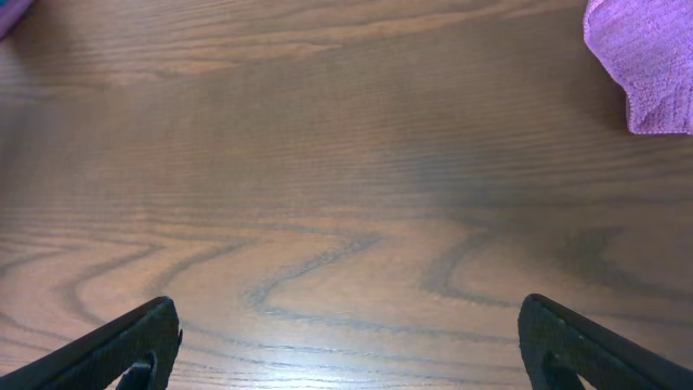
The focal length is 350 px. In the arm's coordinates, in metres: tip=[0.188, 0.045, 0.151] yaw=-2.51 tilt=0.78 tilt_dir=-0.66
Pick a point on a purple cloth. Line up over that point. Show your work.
Purple cloth: pixel (639, 30)
Spot straight below the gripper: (404, 314)
Offset right in the picture ≈ 0.174 m
Offset up in the picture ≈ 0.191 m
Picture right, in the arm's axes = (cos(yaw), sin(yaw)) = (cos(-2.51), sin(-2.51)) = (-0.807, -0.590)
Picture up, in the arm's axes = (-sin(yaw), cos(yaw)) = (0.590, -0.807)
Move = offset right × picture right + offset up × picture up = 0.174 × (-0.807, -0.590) + 0.191 × (0.590, -0.807) = (-0.028, -0.257) m
New position = tip + move = (0.188, 0.045) + (-0.028, -0.257) = (0.160, -0.212) m
Distance to move = √((-0.028)² + (-0.257)²) = 0.259 m
Lined up already (within 0.02 m)? 0.259 ≥ 0.02, so no
